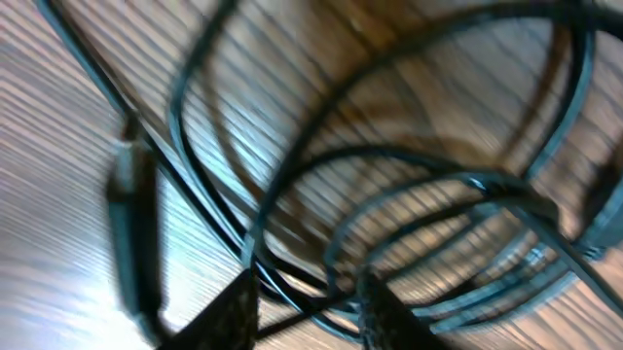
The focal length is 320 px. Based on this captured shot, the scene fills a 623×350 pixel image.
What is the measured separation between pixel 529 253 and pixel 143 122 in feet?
0.498

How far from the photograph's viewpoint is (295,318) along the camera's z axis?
156 millimetres

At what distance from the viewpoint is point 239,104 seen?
0.324 feet

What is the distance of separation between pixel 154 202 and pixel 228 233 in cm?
3.1

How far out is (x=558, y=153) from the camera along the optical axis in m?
0.101

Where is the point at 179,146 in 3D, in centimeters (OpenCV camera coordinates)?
(-4.5, -1.0, 10.8)

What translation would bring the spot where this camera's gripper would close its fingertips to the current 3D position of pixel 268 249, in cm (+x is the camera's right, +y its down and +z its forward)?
(-1.7, -0.3, 3.6)

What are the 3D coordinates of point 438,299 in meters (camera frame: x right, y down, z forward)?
(0.057, 0.057, 0.143)

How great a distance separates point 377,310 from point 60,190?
126 millimetres

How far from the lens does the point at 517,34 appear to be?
83 mm

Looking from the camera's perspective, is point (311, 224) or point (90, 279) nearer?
point (311, 224)

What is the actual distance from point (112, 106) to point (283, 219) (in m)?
0.070

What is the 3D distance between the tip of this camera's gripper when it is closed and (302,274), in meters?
0.045

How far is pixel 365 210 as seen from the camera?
0.389 feet

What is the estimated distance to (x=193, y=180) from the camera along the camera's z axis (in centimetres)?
11.5

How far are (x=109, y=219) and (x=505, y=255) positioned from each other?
0.161 metres

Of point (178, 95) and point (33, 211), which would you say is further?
point (33, 211)

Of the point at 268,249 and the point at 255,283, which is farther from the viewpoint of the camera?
the point at 268,249

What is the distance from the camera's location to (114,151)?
0.364 ft

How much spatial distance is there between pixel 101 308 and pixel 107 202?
78 millimetres

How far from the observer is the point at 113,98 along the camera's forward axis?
10.0cm

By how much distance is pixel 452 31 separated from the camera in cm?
8.4

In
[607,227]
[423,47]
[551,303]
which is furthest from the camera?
[551,303]

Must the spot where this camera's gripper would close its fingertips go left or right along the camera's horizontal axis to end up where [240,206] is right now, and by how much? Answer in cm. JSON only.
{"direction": "left", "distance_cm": 2.6}

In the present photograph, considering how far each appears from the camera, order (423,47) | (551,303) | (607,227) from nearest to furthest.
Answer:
(423,47)
(607,227)
(551,303)

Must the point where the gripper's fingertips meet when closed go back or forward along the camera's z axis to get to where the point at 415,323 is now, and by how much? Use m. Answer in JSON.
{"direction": "back", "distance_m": 0.032}

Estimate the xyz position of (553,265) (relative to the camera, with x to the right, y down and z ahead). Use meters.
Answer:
(0.097, 0.036, 0.126)
